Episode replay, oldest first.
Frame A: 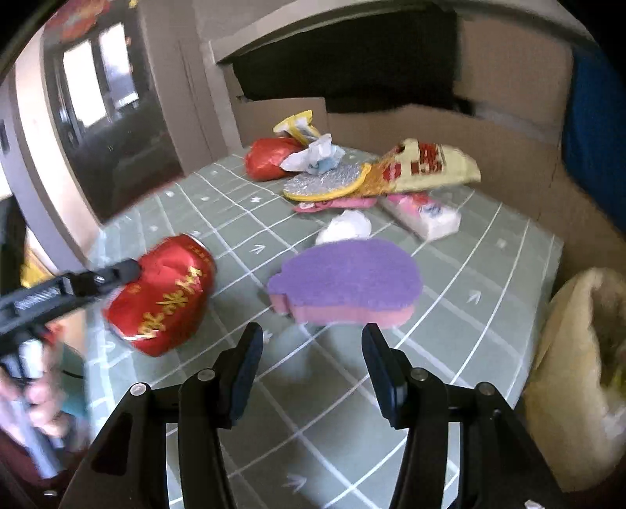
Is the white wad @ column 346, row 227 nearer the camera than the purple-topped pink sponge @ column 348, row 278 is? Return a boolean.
false
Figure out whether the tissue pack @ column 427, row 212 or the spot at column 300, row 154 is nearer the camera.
the tissue pack @ column 427, row 212
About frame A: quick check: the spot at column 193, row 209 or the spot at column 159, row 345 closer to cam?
the spot at column 159, row 345
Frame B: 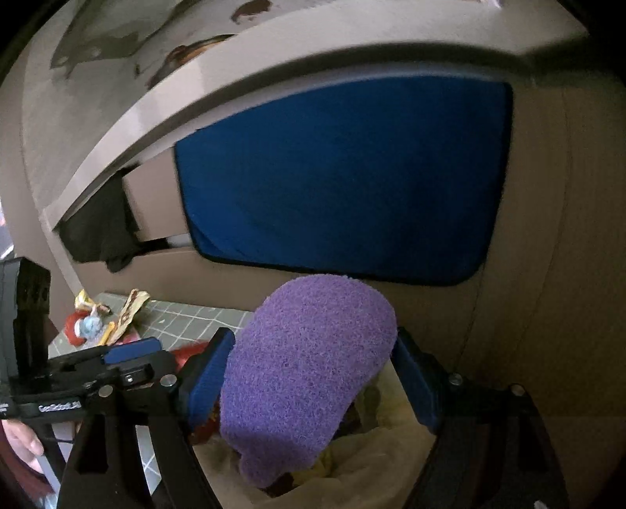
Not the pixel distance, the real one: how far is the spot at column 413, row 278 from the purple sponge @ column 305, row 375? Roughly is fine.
20 cm
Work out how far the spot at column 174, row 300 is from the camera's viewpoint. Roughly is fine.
43 cm
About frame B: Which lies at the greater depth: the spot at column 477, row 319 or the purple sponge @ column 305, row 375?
the spot at column 477, row 319
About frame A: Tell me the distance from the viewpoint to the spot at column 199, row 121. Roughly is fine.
69 cm
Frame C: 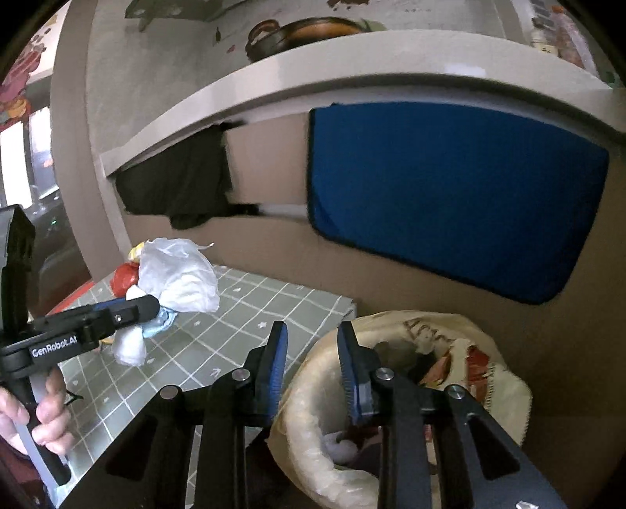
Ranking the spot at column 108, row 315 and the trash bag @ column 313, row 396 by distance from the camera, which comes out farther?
the trash bag @ column 313, row 396
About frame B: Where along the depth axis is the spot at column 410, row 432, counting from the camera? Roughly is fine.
14 cm
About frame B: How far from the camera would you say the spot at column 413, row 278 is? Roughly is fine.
25 cm
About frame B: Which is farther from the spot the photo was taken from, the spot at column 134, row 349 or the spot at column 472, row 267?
the spot at column 472, row 267
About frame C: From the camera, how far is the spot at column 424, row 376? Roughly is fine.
23 cm
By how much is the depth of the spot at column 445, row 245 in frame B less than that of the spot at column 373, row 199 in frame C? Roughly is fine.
5 cm
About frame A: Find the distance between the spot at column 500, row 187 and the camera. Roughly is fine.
25 cm
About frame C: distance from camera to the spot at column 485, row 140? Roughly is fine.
17 cm
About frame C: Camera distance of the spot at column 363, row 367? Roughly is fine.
8 cm
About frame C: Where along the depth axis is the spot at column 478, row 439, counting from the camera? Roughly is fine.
4 cm
